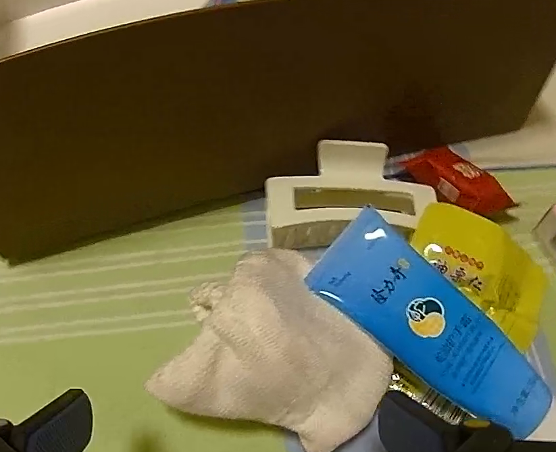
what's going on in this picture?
a gripper is reaching toward a pile of small items, including a blue tube, a crumpled pale cloth, a white claw clip and some small packets, next to a big dark brown box-like object.
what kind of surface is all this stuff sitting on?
it's on a flat green surface with pale stripes and some blue.
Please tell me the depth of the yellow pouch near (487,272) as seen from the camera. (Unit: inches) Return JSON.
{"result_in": 9.0}
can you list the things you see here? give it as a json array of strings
["blue tube", "crumpled pale cloth", "white claw clip", "yellow packet", "red packet", "dark brown box-like object", "shiny item with black stripes", "black gripper tips"]
